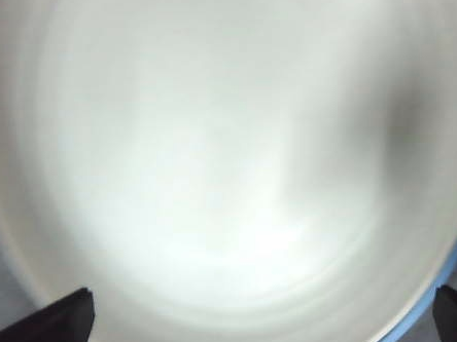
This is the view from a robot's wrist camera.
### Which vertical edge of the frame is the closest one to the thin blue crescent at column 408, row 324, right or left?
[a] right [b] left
[a] right

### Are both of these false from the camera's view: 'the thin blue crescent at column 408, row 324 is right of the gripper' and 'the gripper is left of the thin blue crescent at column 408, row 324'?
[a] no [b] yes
[a] no

